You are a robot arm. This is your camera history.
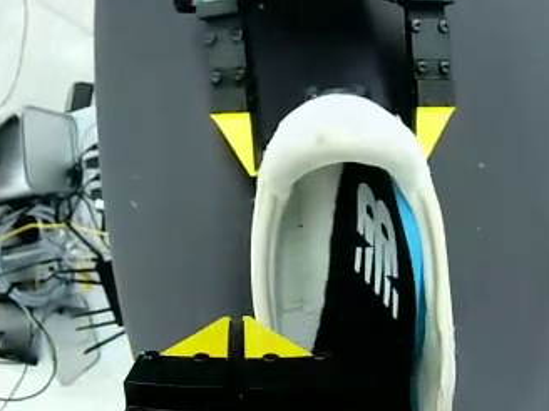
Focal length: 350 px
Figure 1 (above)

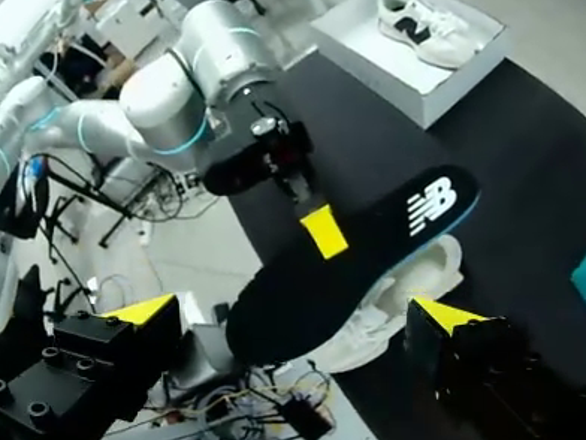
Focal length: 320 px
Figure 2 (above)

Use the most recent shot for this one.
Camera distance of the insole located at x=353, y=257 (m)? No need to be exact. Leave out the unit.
0.25
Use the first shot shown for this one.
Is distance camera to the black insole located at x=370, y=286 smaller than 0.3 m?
yep
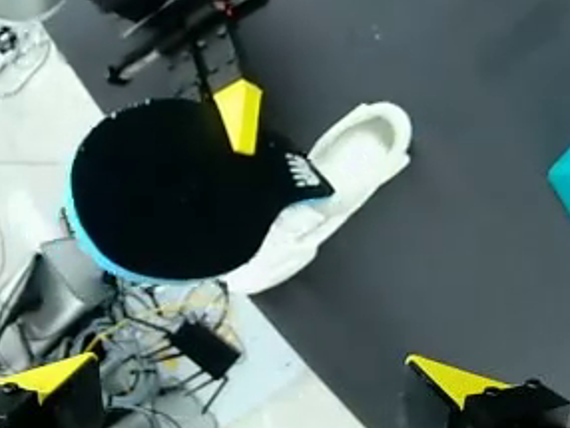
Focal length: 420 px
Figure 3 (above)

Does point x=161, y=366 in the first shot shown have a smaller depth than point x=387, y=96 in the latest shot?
yep
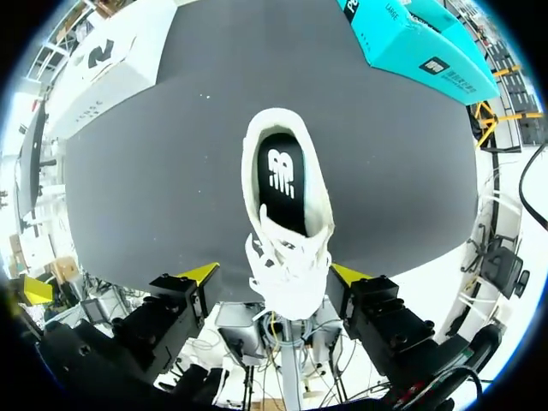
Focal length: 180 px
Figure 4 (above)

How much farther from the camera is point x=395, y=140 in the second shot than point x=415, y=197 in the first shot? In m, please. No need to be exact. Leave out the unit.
0.47
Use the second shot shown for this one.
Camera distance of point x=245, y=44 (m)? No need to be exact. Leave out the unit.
0.31
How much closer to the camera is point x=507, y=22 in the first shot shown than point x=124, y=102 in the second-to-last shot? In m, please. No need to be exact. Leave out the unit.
0.36
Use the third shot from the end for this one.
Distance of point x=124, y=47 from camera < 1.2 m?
nope
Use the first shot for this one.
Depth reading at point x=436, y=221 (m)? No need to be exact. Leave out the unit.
0.11
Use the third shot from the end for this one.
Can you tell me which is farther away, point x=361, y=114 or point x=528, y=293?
point x=361, y=114
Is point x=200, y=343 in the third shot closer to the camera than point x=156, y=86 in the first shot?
nope
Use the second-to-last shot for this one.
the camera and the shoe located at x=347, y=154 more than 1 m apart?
nope
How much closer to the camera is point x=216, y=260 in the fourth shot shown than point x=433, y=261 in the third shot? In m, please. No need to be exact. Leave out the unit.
0.25
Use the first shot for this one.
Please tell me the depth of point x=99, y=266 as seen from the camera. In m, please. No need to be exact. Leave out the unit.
0.91
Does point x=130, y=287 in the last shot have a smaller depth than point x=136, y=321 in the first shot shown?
nope
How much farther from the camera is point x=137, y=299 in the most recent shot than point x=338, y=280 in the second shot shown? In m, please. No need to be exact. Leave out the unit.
0.84
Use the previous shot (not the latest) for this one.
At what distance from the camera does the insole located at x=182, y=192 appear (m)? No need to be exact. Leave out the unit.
0.18
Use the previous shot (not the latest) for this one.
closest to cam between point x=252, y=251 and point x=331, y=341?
point x=252, y=251
